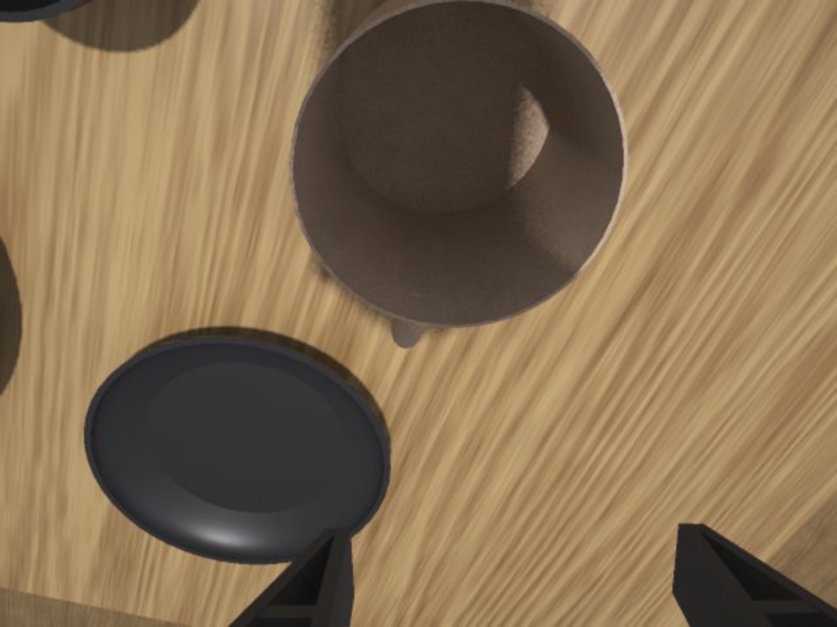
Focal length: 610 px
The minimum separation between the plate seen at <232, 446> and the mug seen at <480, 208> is 6.7 cm.
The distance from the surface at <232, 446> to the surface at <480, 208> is 20.5 cm.
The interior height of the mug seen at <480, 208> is 10.3 cm.
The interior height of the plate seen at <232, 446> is 1.8 cm.
